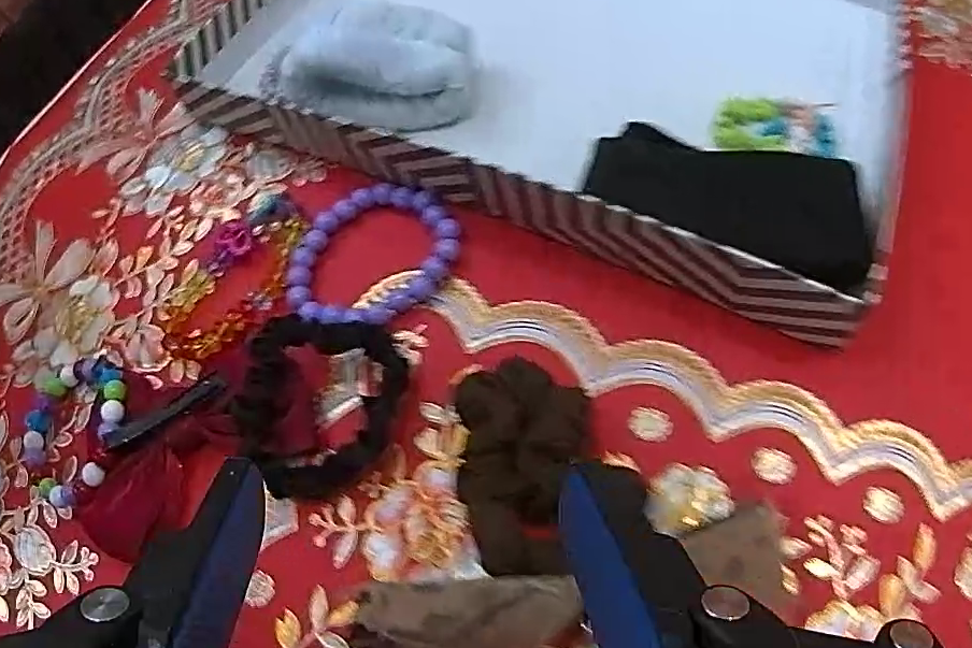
Reading across the image the way English is read, which one comes earlier, the brown scrunchie near <529, 428> or the black scrunchie near <266, 394>?
Answer: The black scrunchie.
The gripper is over the brown scrunchie near <529, 428> and must go to the black scrunchie near <266, 394>. Which way across the image should it move, left or right?
Answer: Left.
If this photo were cut into a left photo and a right photo, which one, left or right, would the black cloth near <791, 210> mostly be missing from?
Answer: Left.
